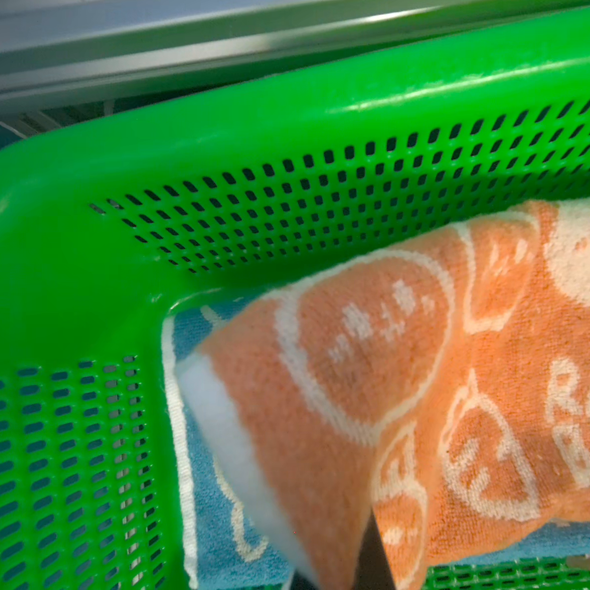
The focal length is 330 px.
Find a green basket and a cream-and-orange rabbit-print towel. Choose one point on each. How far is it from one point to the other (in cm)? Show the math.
Green basket: at (229, 189), depth ≈ 13.1 cm
Cream-and-orange rabbit-print towel: at (567, 361), depth ≈ 14.0 cm
Gap across the image ≈ 15.3 cm
Depth gap = 14.0 - 13.1 = 0.9 cm
Straight-line distance = √(gap across the image² + depth gap²) = √(15.3² + 0.9²) = 15.3 cm
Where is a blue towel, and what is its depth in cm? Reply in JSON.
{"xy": [232, 557], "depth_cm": 17.7}
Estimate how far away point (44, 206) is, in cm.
12.0
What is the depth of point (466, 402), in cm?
13.6
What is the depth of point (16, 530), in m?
0.129
